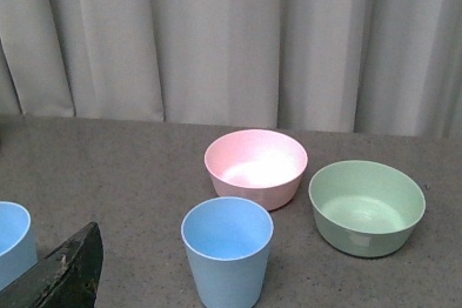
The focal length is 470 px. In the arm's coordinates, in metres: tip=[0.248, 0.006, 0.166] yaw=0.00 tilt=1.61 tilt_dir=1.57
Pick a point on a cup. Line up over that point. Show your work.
Cup: pixel (226, 231)
Going straight down, the gripper lands: below the picture
Gap right in the picture: about -0.034 m
Gap up in the picture: about 0.263 m
Picture right, in the arm's axes = (cos(yaw), sin(yaw)) = (cos(0.00), sin(0.00)) = (1.000, 0.000)
Picture up, in the arm's axes = (-sin(yaw), cos(yaw)) = (0.000, 1.000)
Move = gap right * picture right + gap up * picture up = -0.034 * (1.000, 0.000) + 0.263 * (0.000, 1.000) = (-0.034, 0.263) m
Target = tip + move = (0.248, 0.006) + (-0.034, 0.263) = (0.214, 0.269) m
Length of the move = sqrt((-0.034)^2 + 0.263^2) = 0.265 m
Lined up already (within 0.02 m)? 0.265 >= 0.02, so no
